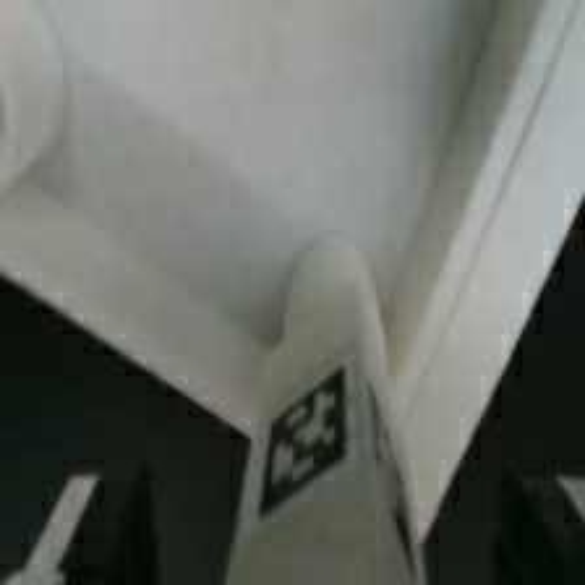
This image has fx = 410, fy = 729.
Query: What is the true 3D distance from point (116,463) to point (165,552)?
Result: 33 mm
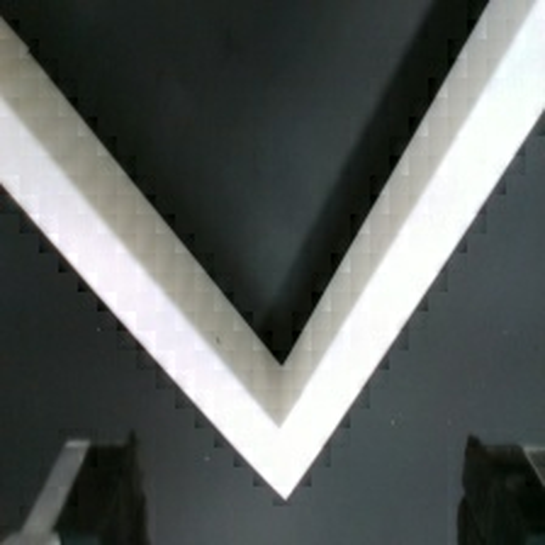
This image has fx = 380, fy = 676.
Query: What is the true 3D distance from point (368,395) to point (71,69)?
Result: 176 mm
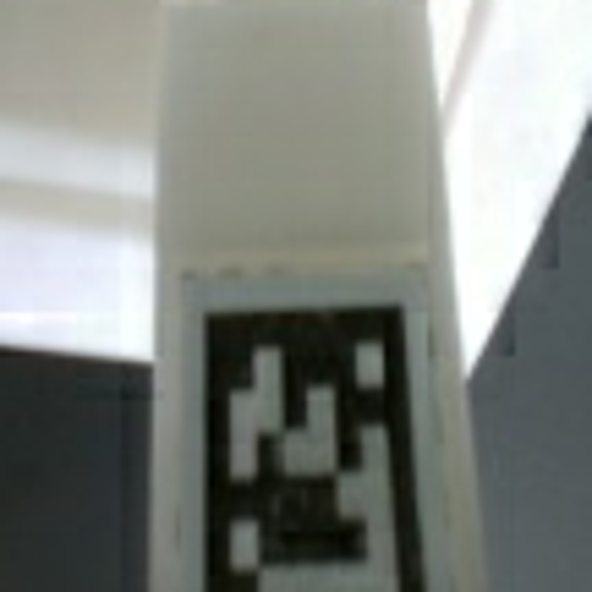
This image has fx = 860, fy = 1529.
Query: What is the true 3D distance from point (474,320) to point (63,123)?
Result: 75 mm
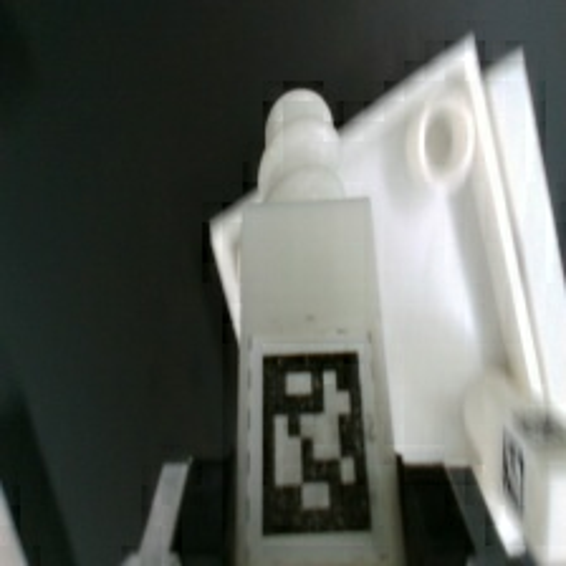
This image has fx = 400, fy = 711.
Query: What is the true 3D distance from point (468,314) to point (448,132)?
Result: 70 mm
